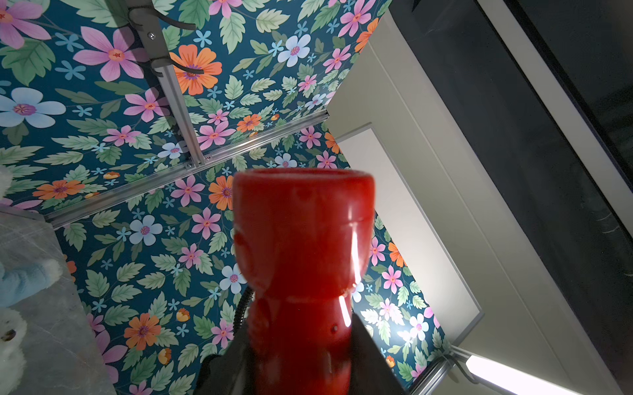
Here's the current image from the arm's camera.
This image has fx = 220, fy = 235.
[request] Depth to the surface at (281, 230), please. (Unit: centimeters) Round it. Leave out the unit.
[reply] 6
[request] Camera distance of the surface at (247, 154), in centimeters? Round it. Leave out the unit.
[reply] 84
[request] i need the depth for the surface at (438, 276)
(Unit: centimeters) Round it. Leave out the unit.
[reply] 103
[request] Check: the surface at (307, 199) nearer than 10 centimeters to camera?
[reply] Yes
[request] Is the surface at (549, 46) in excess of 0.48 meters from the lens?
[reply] Yes
